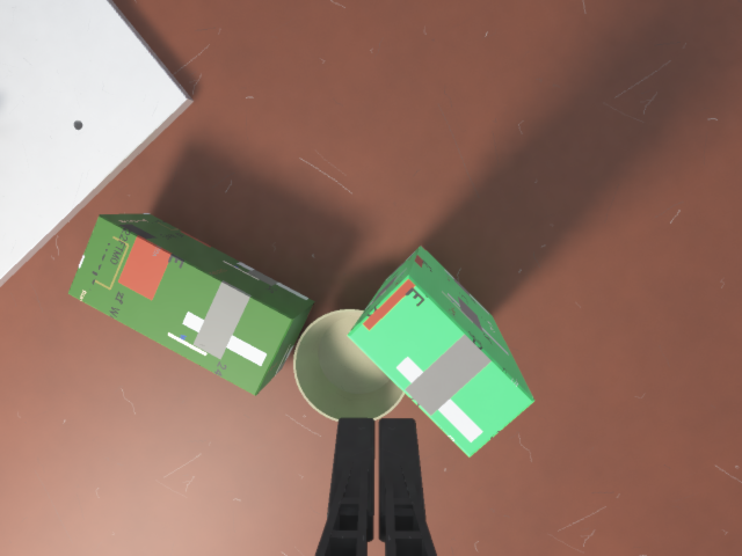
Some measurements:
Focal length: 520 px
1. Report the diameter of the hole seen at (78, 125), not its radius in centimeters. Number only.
0.6
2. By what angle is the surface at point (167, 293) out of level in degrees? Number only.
0
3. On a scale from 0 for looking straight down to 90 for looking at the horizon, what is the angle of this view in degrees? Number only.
11
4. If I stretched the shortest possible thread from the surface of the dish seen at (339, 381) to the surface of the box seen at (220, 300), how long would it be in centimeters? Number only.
0.5
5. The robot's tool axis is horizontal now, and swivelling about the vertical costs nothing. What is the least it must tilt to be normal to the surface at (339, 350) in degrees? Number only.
90
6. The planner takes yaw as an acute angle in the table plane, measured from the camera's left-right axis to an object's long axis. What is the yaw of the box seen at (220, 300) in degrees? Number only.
27
